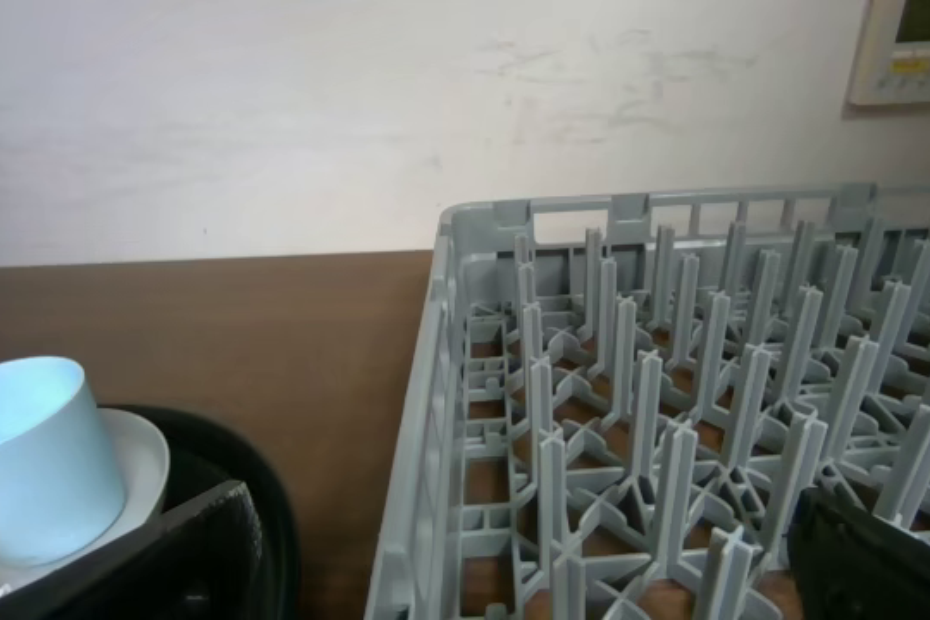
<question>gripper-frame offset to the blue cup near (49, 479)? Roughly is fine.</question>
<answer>Left by 22 cm, down by 11 cm, forward by 13 cm</answer>
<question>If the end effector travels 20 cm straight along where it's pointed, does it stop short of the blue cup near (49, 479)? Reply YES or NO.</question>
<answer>NO</answer>
